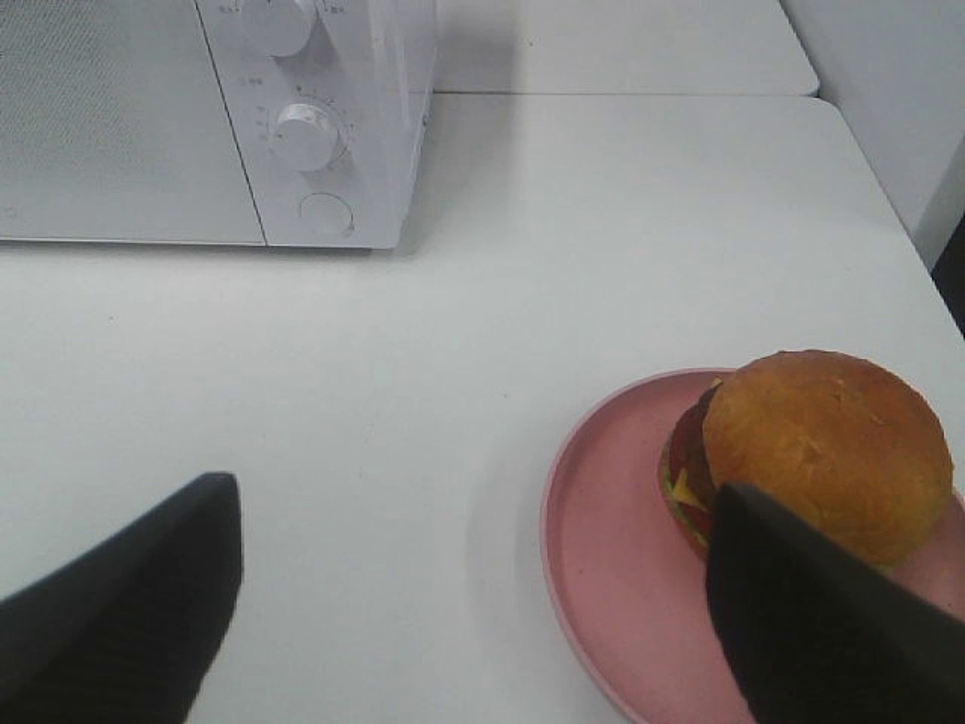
1. Is the gap between the fingertips and the white microwave @ <226, 121> smaller than 20 cm?
No.
2. my fingertips and the burger @ <824, 451>, less than 40 cm apart?
Yes.
3. the depth at the pink plate @ <618, 573>? No need to be exact.
Around 36 cm.
4. Would a move to the left bring the gripper in line with the pink plate @ <618, 573>?
No.
5. In camera terms, does the TCP go up or down to point at the pink plate @ <618, 573>?
Down.
